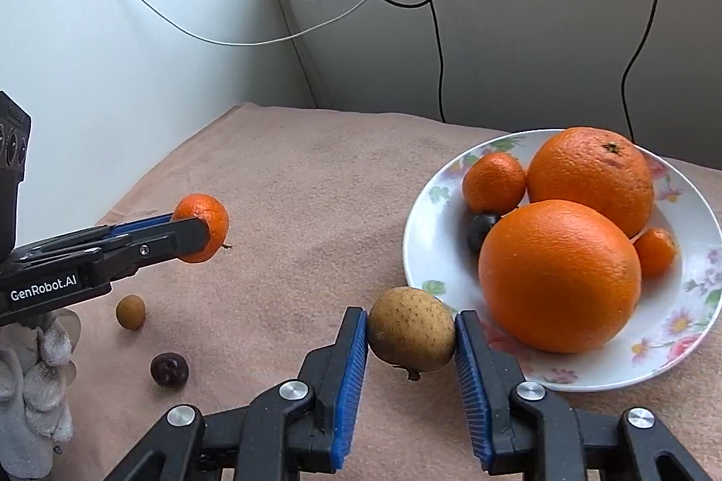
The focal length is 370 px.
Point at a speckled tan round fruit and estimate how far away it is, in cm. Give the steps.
Pixel: (412, 337)
Edge pixels: (373, 304), (452, 359)
Span in pixels = √((452 - 373)² + (359 - 304)²) = 96 px
Real span ≈ 3.0 cm
Distance from the camera = focal length × real span / span in pixels = 370 × 3.0 / 96 = 11.6 cm
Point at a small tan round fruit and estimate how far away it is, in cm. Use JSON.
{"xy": [131, 311], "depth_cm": 22.3}
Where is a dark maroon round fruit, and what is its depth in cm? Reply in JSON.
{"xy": [169, 369], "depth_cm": 18.2}
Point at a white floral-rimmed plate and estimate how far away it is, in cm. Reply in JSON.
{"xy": [701, 267], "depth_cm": 15.0}
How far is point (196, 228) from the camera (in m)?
0.175
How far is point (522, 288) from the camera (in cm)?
13.9
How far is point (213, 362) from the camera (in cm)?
20.0
